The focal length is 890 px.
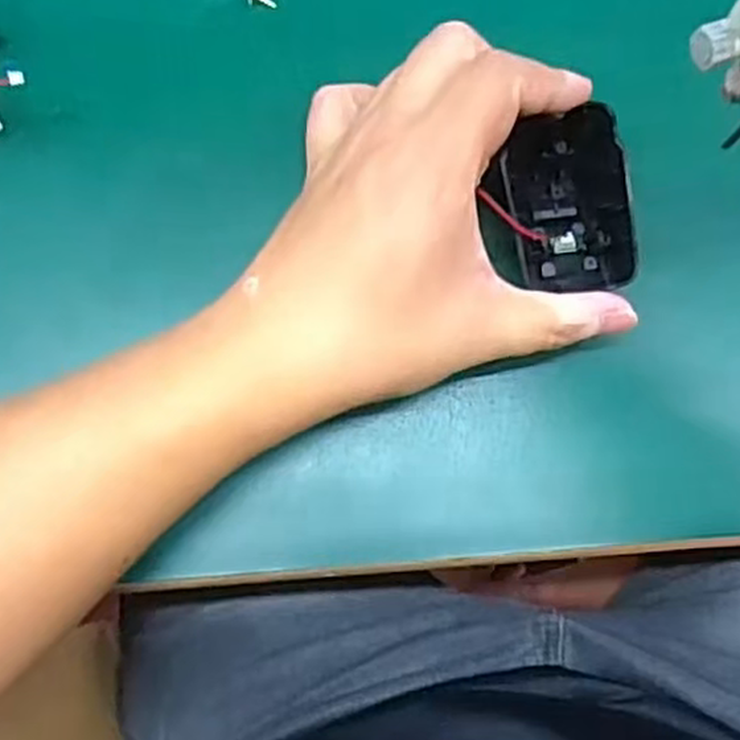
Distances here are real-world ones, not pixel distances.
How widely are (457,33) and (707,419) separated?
188 millimetres

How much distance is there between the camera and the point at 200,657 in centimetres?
52.8

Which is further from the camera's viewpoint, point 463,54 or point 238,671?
point 238,671

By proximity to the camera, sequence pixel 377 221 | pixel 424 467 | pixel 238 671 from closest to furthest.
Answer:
pixel 377 221 → pixel 424 467 → pixel 238 671

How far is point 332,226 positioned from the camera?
0.963 feet

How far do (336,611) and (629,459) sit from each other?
235mm

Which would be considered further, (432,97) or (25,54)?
(25,54)

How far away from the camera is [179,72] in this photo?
0.36 metres

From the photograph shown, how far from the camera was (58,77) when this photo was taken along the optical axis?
361 millimetres

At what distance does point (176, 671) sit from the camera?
1.737 feet

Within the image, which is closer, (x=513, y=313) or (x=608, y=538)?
(x=513, y=313)

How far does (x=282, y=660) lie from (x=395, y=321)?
29.6cm

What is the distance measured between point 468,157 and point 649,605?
341 mm

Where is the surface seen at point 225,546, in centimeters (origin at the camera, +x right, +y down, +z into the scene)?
(-5.5, 6.8, 34.0)

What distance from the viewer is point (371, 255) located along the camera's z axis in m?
0.29

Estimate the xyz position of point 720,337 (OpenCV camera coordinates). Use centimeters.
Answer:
(14.9, -1.4, 37.3)

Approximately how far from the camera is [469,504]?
34.7 cm

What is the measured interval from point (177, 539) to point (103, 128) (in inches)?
6.49

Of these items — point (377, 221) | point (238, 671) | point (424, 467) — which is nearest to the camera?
point (377, 221)

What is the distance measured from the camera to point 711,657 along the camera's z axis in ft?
1.61

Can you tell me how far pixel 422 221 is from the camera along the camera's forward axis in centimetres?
28.4

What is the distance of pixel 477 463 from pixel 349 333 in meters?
0.09

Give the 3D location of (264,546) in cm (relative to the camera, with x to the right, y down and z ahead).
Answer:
(-4.0, 6.8, 34.2)
